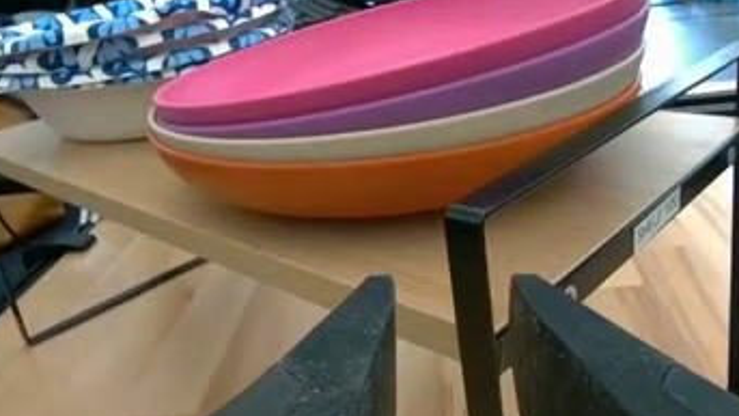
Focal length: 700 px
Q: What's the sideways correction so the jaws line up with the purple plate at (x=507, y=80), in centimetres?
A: My estimate is 2.1 centimetres to the right.
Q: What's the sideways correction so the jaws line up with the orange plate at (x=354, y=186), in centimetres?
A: My estimate is 2.3 centimetres to the left.
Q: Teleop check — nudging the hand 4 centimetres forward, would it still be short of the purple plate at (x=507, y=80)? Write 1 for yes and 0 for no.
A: 1
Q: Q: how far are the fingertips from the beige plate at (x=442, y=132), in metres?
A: That's about 0.093 metres.
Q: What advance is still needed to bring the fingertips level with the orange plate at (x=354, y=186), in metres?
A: That'd be 0.097 metres.
